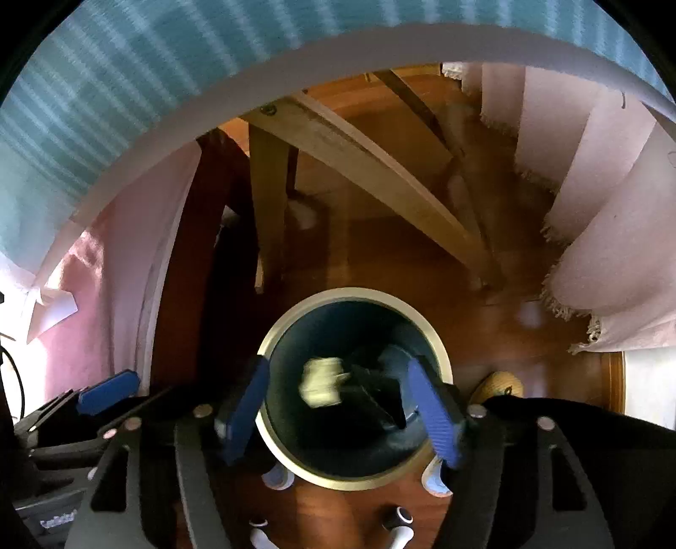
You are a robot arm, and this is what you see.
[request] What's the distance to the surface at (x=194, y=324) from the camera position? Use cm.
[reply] Looking through the camera, the surface at (x=194, y=324) is about 48.0 cm away.
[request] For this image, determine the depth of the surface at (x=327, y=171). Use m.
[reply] Along the camera's viewing axis, the surface at (x=327, y=171) is 0.729 m out.
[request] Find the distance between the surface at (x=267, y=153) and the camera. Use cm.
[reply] Looking through the camera, the surface at (x=267, y=153) is about 20.5 cm away.
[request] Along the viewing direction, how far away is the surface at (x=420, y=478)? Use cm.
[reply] In this image, the depth of the surface at (x=420, y=478) is roughly 39.8 cm.
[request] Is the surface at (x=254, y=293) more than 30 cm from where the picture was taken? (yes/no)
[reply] yes
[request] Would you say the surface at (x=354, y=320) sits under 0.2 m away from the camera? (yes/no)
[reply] no
